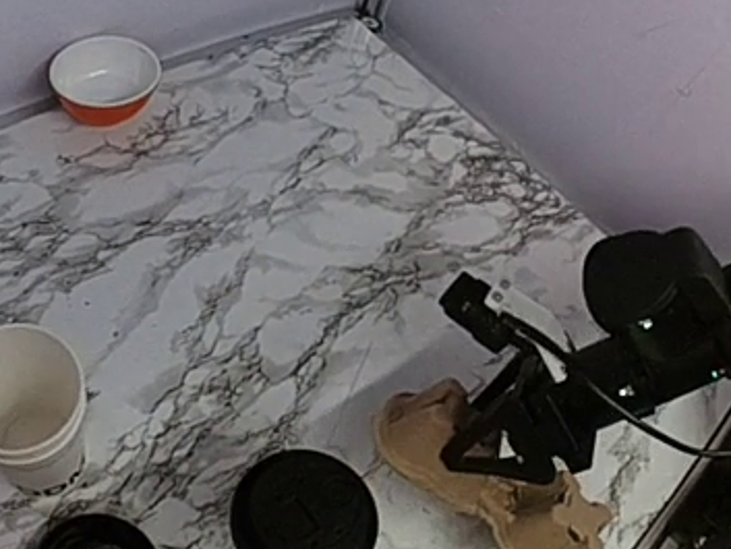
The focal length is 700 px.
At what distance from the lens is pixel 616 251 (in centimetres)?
38.3

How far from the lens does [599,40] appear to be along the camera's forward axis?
2.468 feet

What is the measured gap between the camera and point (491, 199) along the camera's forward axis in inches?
30.43

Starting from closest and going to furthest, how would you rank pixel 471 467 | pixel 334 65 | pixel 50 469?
pixel 50 469 < pixel 471 467 < pixel 334 65

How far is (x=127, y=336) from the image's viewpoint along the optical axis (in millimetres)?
566

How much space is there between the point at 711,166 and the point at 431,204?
321 mm

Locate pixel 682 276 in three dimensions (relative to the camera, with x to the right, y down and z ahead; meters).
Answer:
(0.171, 0.003, 0.351)

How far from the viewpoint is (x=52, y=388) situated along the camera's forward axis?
430mm

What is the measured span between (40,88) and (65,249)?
22.6 cm

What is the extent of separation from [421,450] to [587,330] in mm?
266

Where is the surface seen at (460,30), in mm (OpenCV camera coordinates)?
(126, -330, 900)

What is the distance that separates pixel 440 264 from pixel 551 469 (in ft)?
0.98

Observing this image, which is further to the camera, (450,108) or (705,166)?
(450,108)

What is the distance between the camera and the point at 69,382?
1.368 feet

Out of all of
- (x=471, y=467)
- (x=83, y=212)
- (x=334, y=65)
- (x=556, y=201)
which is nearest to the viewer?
(x=471, y=467)

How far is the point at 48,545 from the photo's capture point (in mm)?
432

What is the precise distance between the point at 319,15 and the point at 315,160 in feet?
0.95

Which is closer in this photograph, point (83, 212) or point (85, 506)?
point (85, 506)

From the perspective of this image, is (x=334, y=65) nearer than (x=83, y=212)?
No

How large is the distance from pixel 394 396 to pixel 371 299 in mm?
100

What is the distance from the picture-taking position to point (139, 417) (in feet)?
1.73

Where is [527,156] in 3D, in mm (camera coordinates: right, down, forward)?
(215, -157, 906)

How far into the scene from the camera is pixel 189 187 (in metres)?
0.68
